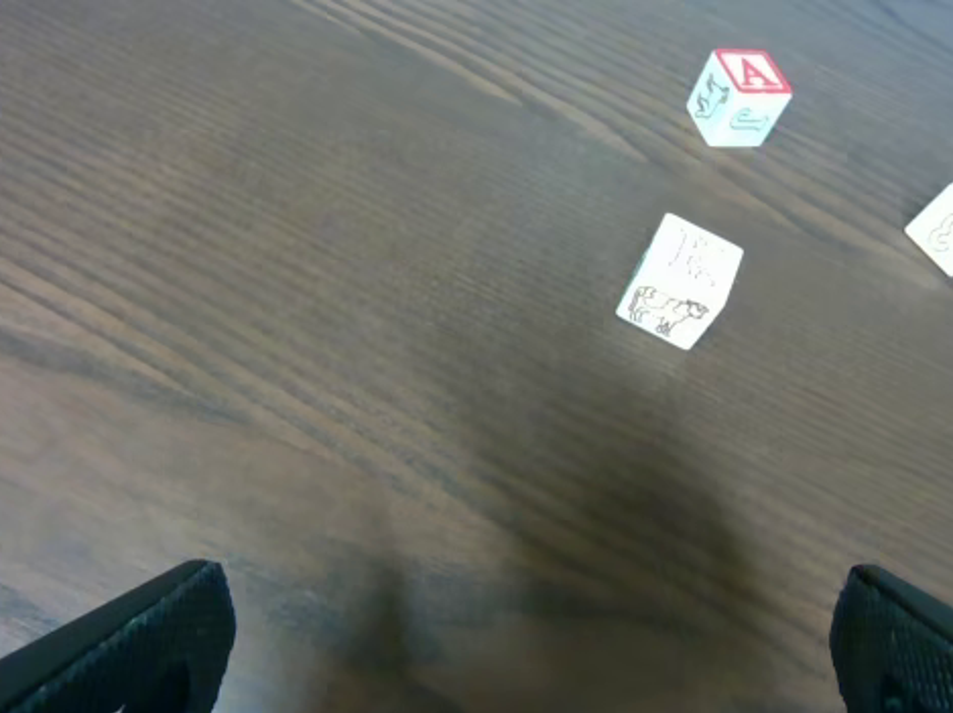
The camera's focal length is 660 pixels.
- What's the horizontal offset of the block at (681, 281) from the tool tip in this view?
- Something like 5.2 centimeters to the right.
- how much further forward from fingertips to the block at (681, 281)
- Still 13.8 centimeters.
